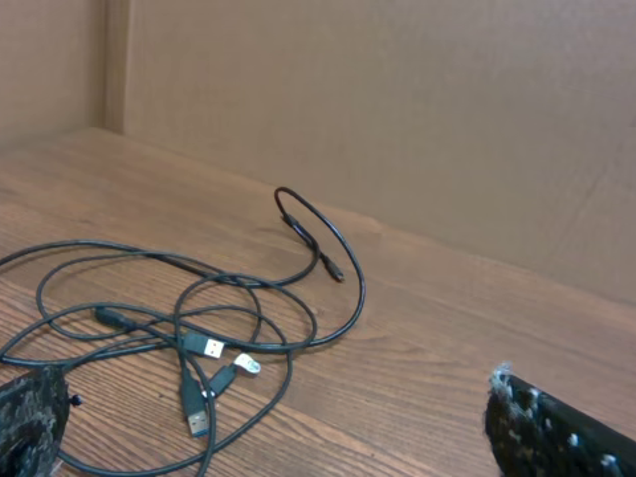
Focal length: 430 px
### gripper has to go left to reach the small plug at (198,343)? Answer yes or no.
Yes.

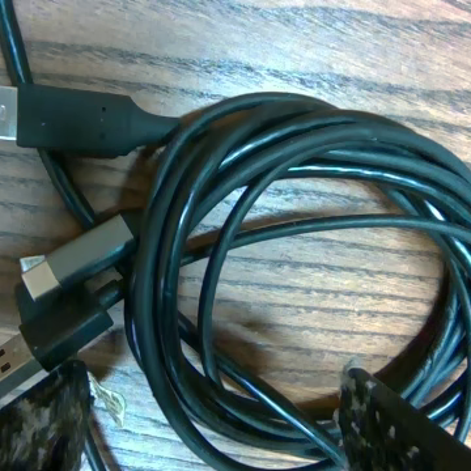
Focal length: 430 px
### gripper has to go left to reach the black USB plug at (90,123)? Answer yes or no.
Yes.

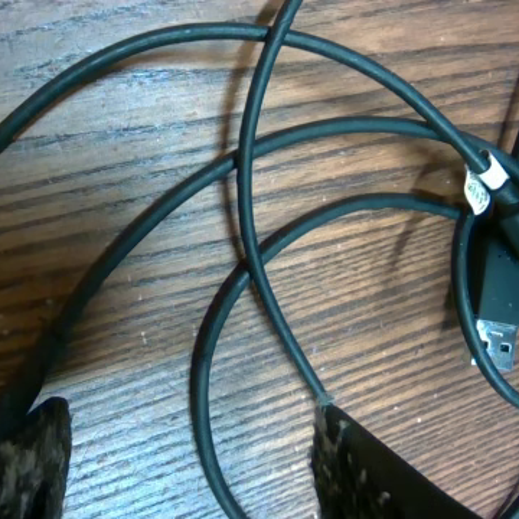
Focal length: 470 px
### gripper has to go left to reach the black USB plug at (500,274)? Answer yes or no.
No.

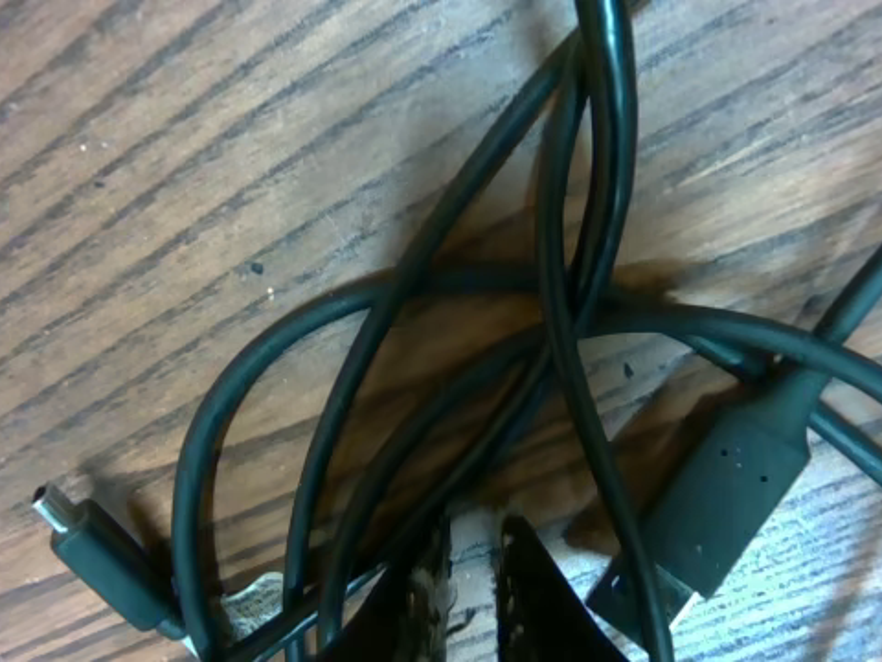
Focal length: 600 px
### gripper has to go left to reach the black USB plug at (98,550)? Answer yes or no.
Yes.

